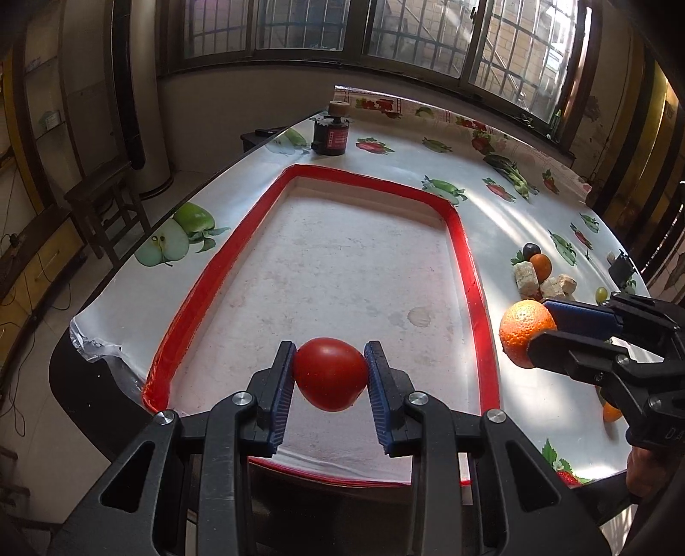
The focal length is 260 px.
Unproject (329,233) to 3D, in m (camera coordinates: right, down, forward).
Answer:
(0.000, -0.047, 0.261)

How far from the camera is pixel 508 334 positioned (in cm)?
10.6

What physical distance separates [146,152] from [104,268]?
85.0 cm

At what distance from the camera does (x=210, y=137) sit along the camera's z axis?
60.28 inches

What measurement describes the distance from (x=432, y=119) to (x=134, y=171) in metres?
1.87

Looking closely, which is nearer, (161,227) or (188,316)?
(188,316)

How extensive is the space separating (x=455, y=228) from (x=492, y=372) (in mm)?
176

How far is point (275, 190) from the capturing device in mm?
268

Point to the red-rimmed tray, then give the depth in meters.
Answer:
(467,261), 0.227 meters

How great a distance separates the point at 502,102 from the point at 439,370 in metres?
1.58

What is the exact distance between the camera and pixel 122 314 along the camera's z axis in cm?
16.4

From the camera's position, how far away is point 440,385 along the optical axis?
0.548 ft

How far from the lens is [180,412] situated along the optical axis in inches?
5.06

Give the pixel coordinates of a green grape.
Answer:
[602,293]

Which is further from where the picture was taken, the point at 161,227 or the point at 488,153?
the point at 488,153

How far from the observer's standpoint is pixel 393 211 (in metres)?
0.30

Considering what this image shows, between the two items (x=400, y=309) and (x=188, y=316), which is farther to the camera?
(x=400, y=309)

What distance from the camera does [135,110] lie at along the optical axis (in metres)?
1.05

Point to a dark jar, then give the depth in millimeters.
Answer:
(330, 135), 378 millimeters

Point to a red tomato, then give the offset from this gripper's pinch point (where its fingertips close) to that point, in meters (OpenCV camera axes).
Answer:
(330,373), offset (0.001, 0.002, -0.031)

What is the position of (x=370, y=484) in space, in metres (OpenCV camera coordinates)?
(0.020, 0.098, 0.098)
